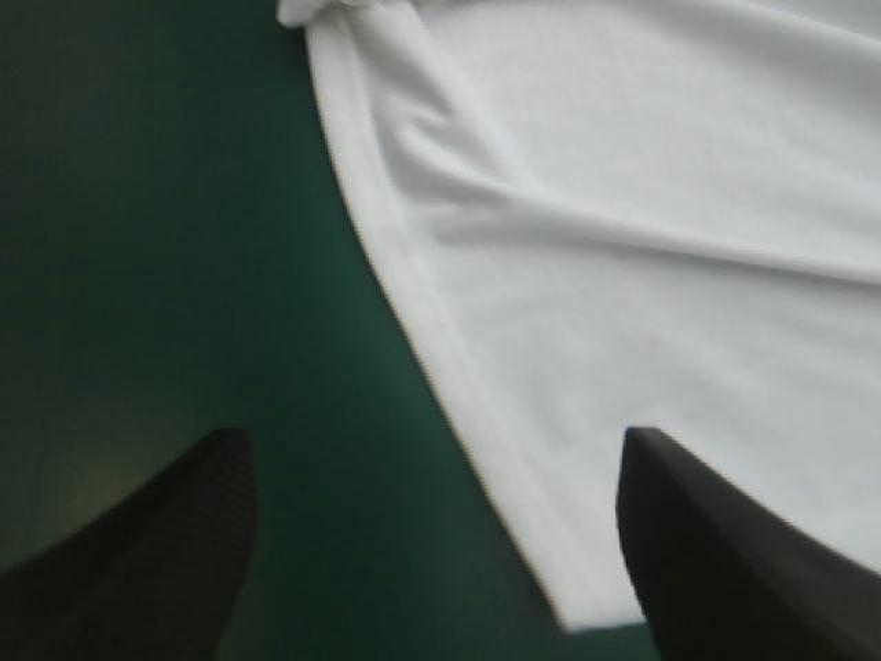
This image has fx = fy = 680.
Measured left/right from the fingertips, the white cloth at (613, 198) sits 8 cm right.
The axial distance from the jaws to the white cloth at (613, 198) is 21 cm.
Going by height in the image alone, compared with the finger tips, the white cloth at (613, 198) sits higher.
